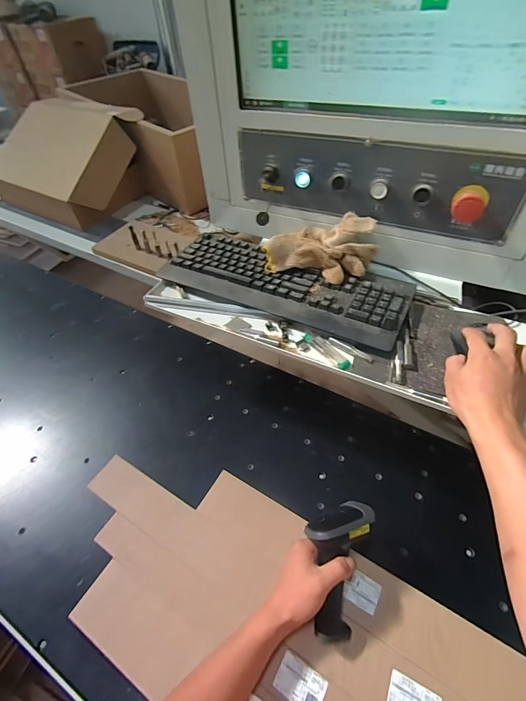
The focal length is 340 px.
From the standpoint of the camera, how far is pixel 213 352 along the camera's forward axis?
815 millimetres

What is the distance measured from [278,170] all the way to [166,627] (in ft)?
2.407

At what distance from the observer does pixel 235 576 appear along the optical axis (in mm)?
509

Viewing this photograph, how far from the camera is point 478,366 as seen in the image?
0.414 metres

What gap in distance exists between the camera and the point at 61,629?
1.610 feet

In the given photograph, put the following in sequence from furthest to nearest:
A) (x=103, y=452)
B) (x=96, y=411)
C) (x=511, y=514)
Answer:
(x=96, y=411) → (x=103, y=452) → (x=511, y=514)

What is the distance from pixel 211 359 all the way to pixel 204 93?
1.670ft

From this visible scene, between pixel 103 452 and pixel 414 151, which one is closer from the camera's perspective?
pixel 414 151

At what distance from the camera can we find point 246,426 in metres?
0.693

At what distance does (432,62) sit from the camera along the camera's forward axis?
1.374 feet

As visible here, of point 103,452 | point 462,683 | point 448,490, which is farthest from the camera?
point 103,452

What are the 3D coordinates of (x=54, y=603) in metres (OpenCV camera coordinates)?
(-0.315, 0.381, 0.510)

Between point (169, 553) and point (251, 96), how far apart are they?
2.416 feet

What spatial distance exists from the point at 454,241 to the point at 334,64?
312 millimetres

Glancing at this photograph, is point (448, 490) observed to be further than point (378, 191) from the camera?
Yes

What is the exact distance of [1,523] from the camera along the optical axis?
606 millimetres

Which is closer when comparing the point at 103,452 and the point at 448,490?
the point at 448,490

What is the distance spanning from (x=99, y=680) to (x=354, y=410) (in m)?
0.574

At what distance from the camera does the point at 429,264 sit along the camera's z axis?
577 millimetres

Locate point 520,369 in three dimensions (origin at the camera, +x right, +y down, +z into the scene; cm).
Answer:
(31.7, 2.4, 41.7)

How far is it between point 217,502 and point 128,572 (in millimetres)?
163

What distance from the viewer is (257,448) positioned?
657 mm

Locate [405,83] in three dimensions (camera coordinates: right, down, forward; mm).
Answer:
(186, -349, 443)
